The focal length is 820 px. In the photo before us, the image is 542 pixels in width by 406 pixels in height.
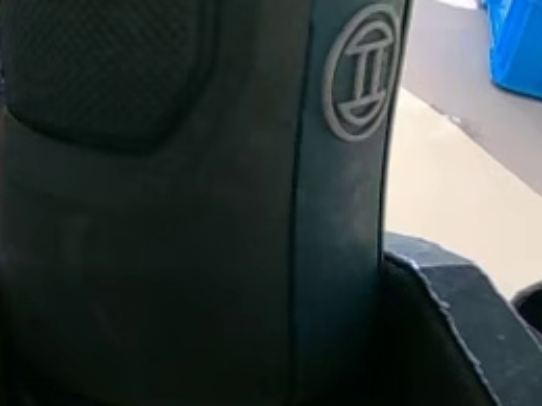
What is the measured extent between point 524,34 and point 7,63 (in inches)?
22.44

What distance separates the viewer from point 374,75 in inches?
2.59

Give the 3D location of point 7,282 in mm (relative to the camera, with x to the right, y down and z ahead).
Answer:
(-24, 7, 74)

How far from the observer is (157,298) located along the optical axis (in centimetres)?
6.6

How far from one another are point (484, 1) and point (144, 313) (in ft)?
2.550

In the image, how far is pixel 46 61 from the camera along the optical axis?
0.062 meters

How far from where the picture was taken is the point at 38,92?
6.3 cm

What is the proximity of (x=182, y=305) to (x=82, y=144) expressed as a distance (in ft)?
0.050

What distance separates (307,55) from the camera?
6.1cm

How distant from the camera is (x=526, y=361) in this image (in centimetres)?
6.9

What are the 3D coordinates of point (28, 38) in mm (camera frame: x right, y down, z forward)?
(-19, -13, 63)

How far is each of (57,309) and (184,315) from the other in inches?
0.46

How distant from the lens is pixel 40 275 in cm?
6.9

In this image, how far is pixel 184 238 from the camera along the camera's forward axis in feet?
0.210

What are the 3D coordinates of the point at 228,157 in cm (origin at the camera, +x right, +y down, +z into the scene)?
(-0.3, -0.3, 6.2)

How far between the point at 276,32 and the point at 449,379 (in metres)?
0.032

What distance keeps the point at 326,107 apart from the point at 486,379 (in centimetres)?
2.4

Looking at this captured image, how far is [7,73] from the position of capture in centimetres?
6.6
